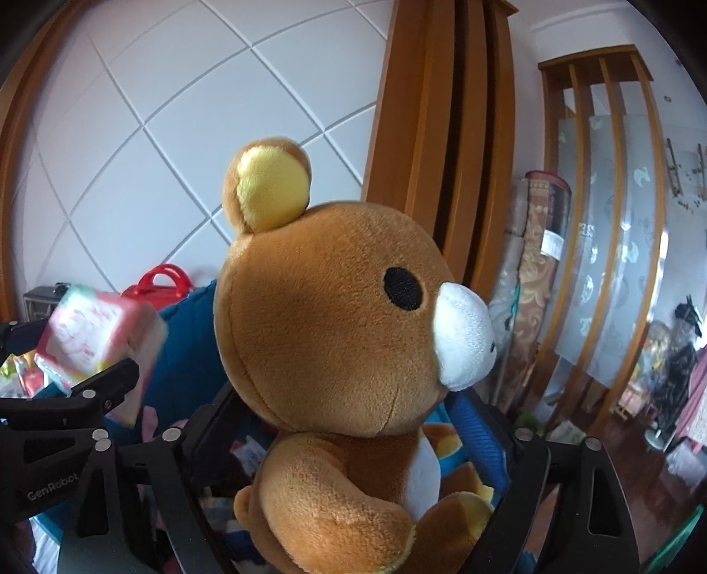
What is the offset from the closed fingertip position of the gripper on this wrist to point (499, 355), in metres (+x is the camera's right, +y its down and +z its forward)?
(0.557, 0.161, 0.751)

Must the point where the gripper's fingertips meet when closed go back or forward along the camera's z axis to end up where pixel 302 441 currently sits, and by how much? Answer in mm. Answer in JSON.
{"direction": "back", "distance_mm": 50}

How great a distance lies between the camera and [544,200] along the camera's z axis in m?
0.766

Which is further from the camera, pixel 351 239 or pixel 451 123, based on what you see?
pixel 451 123

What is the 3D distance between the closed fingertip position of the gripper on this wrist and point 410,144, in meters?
0.728

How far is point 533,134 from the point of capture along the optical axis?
0.857 metres

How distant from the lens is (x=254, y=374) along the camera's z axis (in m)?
0.079

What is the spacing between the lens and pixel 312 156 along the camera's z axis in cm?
70.9

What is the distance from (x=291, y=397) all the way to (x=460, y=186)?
2.579ft

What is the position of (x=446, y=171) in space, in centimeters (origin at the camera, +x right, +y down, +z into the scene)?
(28.7, -37.9, 69.2)

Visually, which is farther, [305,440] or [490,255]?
[490,255]

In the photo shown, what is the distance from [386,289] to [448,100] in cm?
82.3

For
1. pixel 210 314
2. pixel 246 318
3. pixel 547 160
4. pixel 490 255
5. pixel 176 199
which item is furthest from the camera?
pixel 547 160

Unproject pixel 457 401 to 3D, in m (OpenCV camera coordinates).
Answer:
(0.042, 0.038, 0.093)

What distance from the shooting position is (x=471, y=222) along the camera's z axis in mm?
731

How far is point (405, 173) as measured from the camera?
680mm

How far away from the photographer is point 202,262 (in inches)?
28.43

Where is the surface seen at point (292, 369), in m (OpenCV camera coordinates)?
(-0.017, 0.020, 0.079)

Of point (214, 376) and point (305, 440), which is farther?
point (214, 376)

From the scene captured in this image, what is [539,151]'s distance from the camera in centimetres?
89.1

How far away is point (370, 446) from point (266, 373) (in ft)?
0.141

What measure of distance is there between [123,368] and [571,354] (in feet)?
4.404

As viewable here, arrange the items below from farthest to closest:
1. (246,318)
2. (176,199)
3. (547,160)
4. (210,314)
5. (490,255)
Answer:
(547,160)
(490,255)
(176,199)
(210,314)
(246,318)

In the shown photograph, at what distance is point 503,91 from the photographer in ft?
2.022

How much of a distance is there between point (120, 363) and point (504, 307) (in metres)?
1.013

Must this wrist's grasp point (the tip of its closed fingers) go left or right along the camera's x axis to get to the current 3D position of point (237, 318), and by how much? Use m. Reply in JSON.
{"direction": "left", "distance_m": 0.035}

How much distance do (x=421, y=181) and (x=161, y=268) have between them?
2.403 ft
